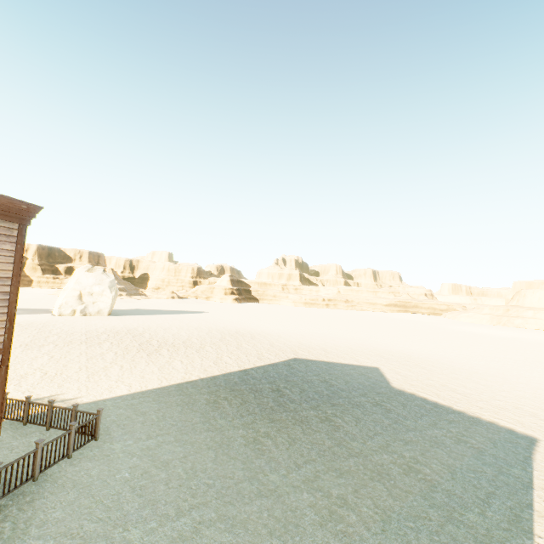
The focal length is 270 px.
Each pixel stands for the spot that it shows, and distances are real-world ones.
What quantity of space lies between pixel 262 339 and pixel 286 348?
13.9ft

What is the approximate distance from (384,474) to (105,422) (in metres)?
10.1

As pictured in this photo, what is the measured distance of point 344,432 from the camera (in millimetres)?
10930

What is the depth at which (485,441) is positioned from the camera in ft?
36.1

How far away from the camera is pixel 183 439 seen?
959cm

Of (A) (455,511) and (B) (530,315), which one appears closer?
(A) (455,511)

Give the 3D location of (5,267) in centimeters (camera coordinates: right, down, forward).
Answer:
(-601, -11, 614)

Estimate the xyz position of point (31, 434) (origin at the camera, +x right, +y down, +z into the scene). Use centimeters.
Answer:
(-816, 553, 924)

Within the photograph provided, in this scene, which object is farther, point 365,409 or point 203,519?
point 365,409

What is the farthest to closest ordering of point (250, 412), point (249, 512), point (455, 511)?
point (250, 412), point (455, 511), point (249, 512)

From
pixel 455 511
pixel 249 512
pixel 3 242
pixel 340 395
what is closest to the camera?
pixel 3 242

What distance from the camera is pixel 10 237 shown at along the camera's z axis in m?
6.20

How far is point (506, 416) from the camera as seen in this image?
535 inches

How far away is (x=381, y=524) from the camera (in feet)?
21.8

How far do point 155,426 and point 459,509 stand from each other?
9961mm

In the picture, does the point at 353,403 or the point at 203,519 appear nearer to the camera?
the point at 203,519

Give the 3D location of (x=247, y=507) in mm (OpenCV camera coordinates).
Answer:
(-608, 5921, 6828)

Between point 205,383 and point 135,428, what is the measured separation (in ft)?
17.3

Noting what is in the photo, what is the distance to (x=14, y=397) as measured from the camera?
11.9 meters

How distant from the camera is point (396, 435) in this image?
10961mm

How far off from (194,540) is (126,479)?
2.84 metres

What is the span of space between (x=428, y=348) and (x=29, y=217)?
35.8 metres

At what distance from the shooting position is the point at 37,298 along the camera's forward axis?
5591 cm
